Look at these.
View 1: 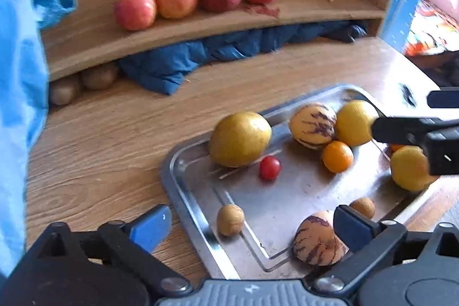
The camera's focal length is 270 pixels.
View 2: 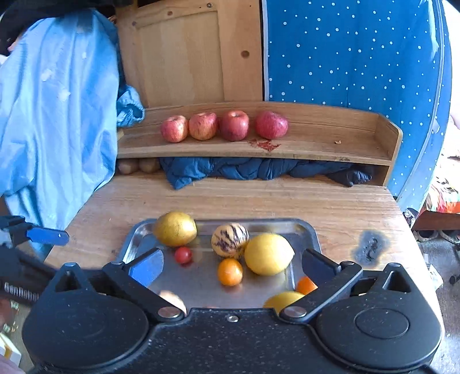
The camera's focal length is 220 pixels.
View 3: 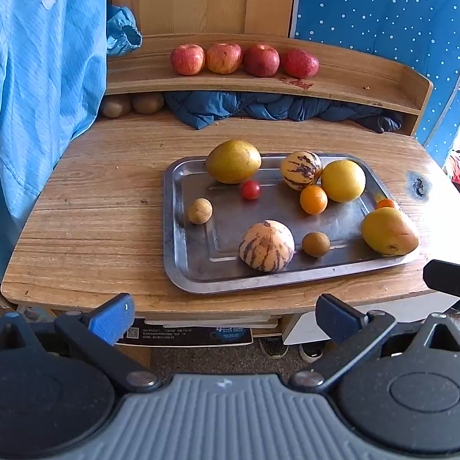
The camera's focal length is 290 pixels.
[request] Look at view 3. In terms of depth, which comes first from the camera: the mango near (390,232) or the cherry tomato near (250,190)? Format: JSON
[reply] {"estimate": "mango"}
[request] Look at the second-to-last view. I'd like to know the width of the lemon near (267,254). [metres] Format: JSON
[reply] {"estimate_m": 0.061}
